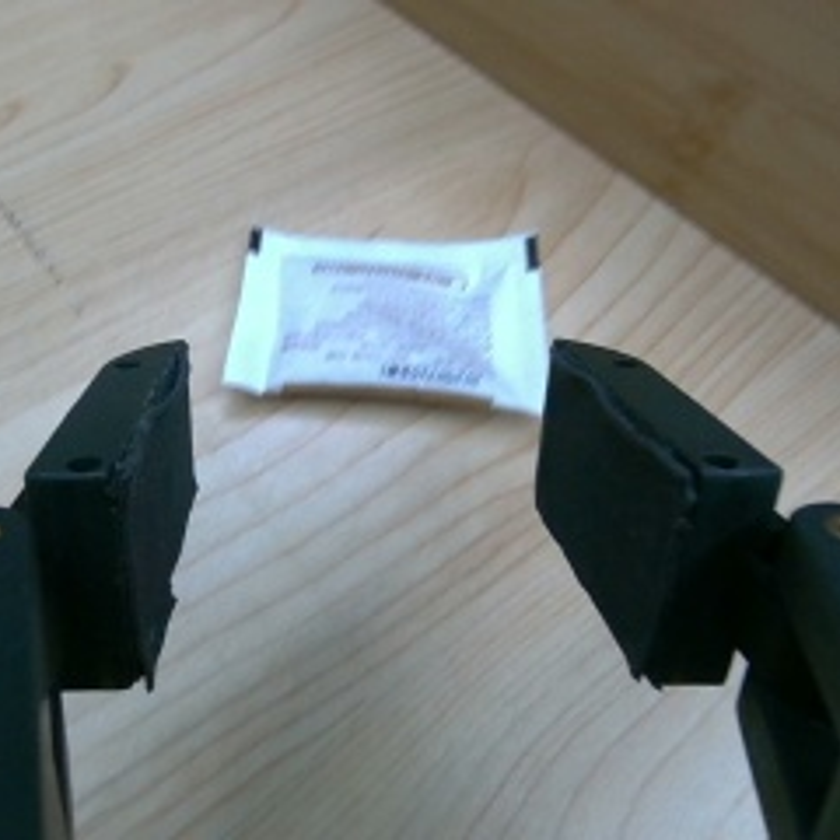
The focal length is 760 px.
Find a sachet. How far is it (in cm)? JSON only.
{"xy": [383, 316], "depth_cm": 16.3}
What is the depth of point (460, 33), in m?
0.22
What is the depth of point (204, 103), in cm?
21.1
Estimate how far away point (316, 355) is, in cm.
15.8
